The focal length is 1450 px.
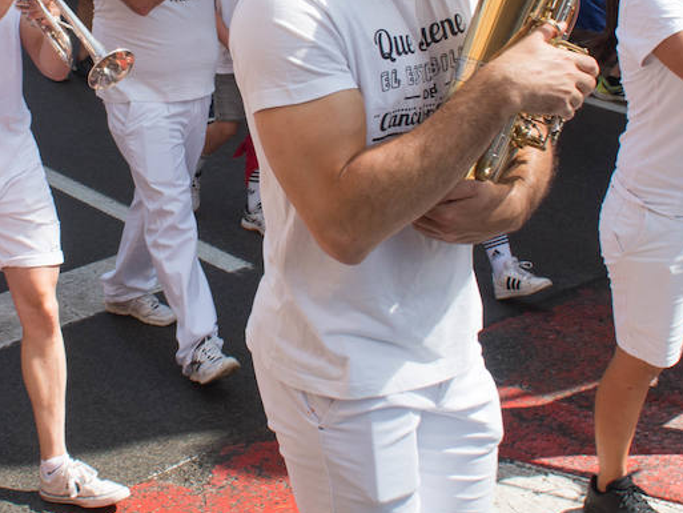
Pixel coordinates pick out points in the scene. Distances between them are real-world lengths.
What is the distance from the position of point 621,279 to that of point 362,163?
1.75 metres

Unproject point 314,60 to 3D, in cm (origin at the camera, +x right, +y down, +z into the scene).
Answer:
(-5, -34, 254)

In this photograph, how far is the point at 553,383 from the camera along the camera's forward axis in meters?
5.32

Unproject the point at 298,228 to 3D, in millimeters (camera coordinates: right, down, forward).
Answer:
(-81, -53, 2733)

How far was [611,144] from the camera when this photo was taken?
8.12 metres

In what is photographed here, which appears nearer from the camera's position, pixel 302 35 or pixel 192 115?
pixel 302 35

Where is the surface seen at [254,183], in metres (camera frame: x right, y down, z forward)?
(-0.42, -0.35, 6.95)

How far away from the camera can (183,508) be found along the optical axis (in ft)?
14.6

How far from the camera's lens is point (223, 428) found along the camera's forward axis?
16.4 ft

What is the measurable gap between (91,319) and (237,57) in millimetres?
3462

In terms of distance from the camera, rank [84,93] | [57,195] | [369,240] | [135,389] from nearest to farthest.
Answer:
1. [369,240]
2. [135,389]
3. [57,195]
4. [84,93]

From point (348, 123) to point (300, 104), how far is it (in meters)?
0.09

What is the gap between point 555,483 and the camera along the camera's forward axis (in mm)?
4597

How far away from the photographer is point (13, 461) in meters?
4.76

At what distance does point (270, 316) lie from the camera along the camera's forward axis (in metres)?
2.86

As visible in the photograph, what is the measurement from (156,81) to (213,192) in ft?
6.38

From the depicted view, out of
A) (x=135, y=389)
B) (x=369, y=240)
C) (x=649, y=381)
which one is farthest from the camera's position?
(x=135, y=389)

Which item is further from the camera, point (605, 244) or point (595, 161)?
point (595, 161)

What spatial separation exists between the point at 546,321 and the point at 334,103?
3454mm

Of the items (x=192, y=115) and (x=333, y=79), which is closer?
(x=333, y=79)

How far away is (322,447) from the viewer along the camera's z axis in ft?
9.09

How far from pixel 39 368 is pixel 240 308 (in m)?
1.77

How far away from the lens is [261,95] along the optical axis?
2572mm
